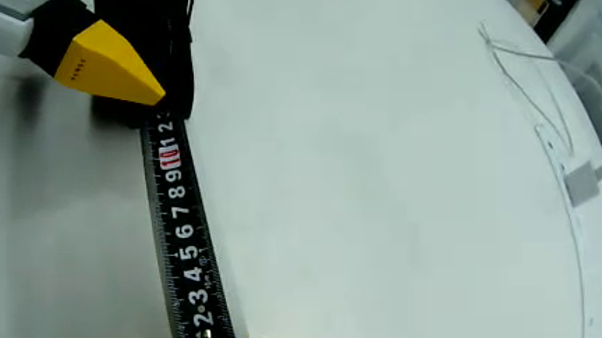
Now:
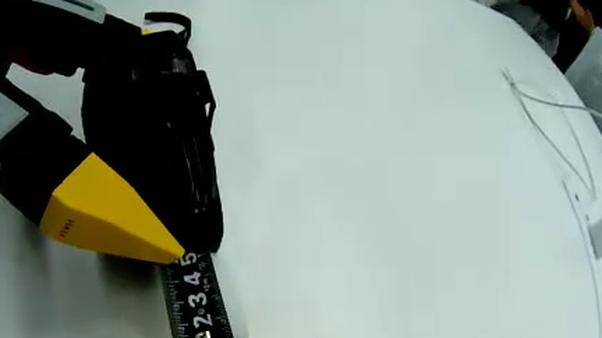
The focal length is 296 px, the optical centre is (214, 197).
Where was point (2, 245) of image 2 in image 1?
[5, 138]
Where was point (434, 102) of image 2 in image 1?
[404, 40]
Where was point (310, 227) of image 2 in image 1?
[278, 113]
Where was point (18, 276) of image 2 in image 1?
[17, 160]
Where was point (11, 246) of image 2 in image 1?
[14, 138]
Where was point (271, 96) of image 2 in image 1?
[250, 20]
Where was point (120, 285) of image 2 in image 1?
[109, 156]
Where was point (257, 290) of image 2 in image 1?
[229, 157]
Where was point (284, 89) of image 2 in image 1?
[263, 16]
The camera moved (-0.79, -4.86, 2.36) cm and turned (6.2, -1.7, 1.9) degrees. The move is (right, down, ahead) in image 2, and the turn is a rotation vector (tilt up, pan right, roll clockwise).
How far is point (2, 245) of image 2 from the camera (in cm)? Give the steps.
Same point in image 1: (5, 138)
Lens distortion: too large to triangulate
Depth ~ 15.2 cm
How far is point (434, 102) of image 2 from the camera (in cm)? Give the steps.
Same point in image 1: (404, 40)
Lens distortion: too large to triangulate
Depth ~ 18.9 cm
